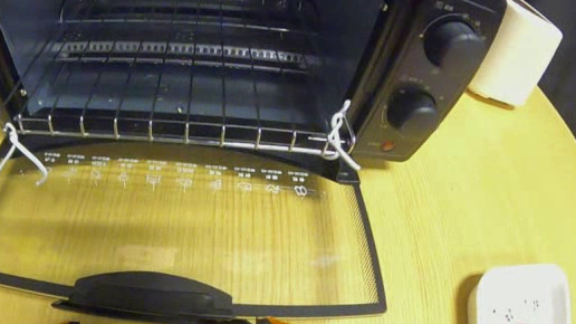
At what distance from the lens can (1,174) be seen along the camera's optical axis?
0.781 ft

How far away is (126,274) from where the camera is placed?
0.215 metres

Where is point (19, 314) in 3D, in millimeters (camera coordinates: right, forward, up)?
(-172, 176, -120)

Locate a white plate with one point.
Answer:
(536,298)

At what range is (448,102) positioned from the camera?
257 millimetres

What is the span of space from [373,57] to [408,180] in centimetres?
15.1

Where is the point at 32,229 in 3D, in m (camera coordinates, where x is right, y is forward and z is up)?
(-0.185, 0.218, -0.058)

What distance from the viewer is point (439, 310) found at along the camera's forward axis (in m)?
0.255

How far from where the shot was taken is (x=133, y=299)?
0.202m

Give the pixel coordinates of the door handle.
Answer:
(146, 293)

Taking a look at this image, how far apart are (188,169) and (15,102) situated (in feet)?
0.512

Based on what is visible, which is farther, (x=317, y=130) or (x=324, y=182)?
(x=324, y=182)

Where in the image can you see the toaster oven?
(218, 30)

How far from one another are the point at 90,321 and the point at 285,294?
0.132 m

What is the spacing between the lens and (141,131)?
0.243 meters

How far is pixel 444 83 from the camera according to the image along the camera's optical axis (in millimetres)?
240

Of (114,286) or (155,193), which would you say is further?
(155,193)

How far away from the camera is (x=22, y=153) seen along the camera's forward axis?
22.0 centimetres

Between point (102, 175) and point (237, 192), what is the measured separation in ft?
0.359

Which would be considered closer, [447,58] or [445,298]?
[447,58]
